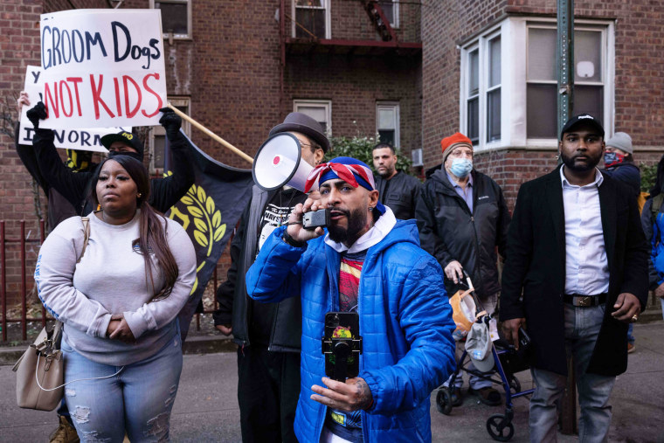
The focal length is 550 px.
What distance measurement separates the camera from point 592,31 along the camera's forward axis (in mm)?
8195

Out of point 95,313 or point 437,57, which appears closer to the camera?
point 95,313

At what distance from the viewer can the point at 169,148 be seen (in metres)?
3.79

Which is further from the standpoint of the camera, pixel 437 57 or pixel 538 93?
pixel 437 57

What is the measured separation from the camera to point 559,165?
3.75 meters

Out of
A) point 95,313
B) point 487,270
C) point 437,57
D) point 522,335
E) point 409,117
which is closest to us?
point 95,313

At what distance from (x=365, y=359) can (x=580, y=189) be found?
2088mm

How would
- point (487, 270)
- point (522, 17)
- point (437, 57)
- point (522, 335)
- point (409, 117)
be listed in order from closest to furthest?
point (522, 335) → point (487, 270) → point (522, 17) → point (437, 57) → point (409, 117)

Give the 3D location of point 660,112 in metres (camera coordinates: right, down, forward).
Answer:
(4.98, -1.65, 8.33)

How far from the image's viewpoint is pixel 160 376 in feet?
9.18

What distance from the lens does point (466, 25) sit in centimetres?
923

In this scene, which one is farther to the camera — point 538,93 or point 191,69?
point 191,69

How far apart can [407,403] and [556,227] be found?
2.02 metres

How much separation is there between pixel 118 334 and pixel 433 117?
8835mm

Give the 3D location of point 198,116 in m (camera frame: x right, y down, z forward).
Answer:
(-2.85, -2.24, 11.77)

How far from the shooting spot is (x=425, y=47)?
440 inches

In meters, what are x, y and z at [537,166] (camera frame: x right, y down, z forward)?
(2.97, -0.80, 7.95)

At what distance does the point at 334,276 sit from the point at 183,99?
10526 millimetres

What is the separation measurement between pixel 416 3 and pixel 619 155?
7.98m

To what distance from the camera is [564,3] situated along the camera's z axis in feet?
15.3

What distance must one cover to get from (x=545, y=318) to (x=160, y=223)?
2.34 metres

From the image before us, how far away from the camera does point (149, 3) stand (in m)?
11.7

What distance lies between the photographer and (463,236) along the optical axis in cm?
476
